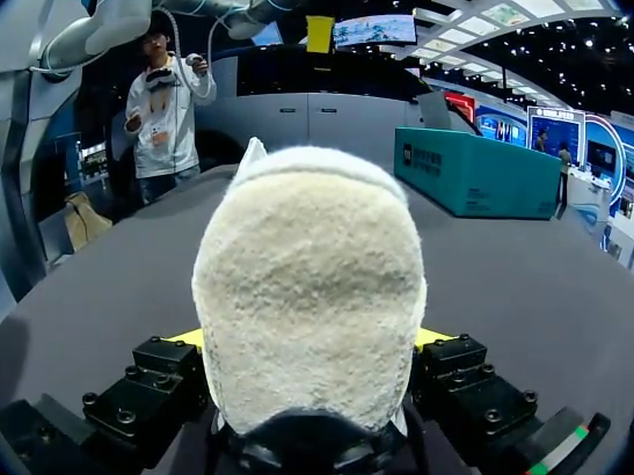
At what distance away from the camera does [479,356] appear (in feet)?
0.210

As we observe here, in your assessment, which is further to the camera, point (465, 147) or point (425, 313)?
point (465, 147)

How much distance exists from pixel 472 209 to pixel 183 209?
20.30 inches

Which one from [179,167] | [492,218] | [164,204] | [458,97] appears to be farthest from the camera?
[458,97]

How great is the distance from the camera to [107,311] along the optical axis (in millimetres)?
155

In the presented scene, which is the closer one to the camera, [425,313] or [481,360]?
[481,360]

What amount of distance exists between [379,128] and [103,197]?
347.2 cm

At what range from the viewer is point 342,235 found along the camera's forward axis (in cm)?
5.4

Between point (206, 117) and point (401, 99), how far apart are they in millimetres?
2156

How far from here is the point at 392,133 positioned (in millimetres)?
2390

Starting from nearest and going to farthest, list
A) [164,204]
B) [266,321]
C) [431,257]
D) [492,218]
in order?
[266,321]
[431,257]
[492,218]
[164,204]

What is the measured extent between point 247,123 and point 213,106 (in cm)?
46.5

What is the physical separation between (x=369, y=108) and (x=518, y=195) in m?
2.341

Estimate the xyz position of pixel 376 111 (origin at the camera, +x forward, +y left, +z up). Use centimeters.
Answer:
(230.8, -63.1, 132.8)

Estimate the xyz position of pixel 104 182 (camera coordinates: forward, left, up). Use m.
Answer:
(2.277, 2.785, 0.734)

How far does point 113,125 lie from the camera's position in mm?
2058

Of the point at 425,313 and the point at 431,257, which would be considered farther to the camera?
the point at 431,257

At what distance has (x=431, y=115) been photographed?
0.740 meters

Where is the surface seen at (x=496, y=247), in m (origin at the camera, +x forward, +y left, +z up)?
(0.264, -0.240, -0.013)

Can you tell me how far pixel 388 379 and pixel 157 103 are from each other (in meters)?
1.370

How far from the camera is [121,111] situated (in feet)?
6.550

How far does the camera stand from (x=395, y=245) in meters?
0.056

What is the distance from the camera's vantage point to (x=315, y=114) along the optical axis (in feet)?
7.556
